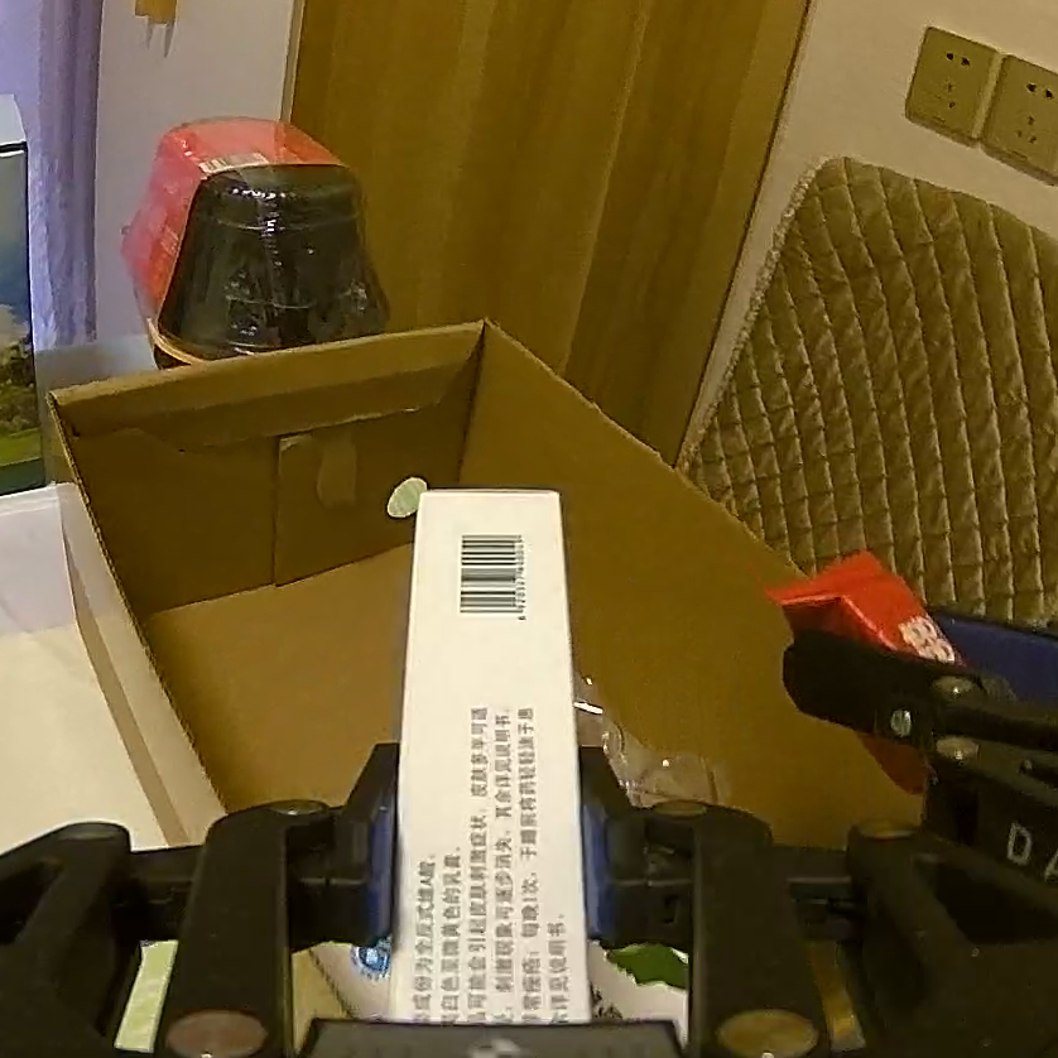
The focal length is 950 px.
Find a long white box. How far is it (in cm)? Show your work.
Location: (487, 696)
Edge pixels: (400, 756), (577, 756)
Size in pixels = 577 - 400 = 177 px
True size ≈ 2.5 cm
Depth = focal length · true size / size in pixels = 950 · 2.5 / 177 = 13.4 cm
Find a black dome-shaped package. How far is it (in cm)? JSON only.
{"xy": [273, 267], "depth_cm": 44.2}
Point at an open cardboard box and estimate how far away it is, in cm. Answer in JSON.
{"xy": [614, 481], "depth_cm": 39.7}
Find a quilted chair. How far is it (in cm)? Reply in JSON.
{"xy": [955, 393], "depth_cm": 69.4}
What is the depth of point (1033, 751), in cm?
12.8
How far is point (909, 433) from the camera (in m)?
0.734
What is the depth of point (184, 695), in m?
0.401
